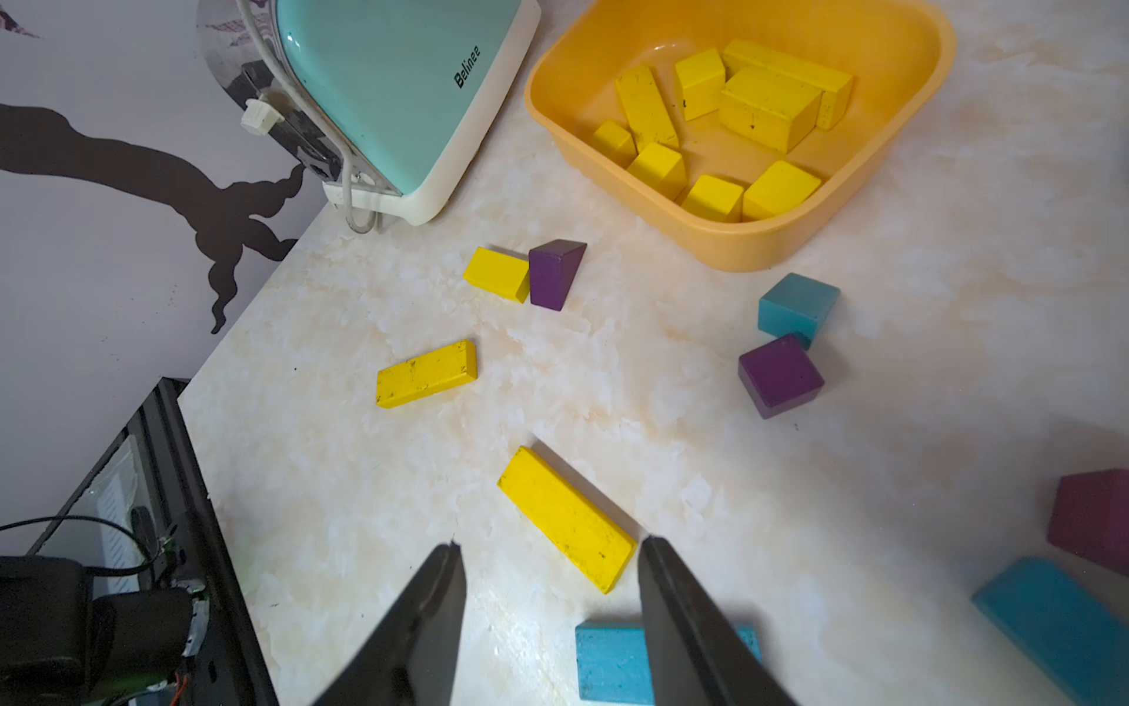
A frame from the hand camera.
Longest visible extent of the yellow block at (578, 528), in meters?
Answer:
0.090
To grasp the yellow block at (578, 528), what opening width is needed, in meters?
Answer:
0.032
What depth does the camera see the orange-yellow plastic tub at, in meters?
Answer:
0.229
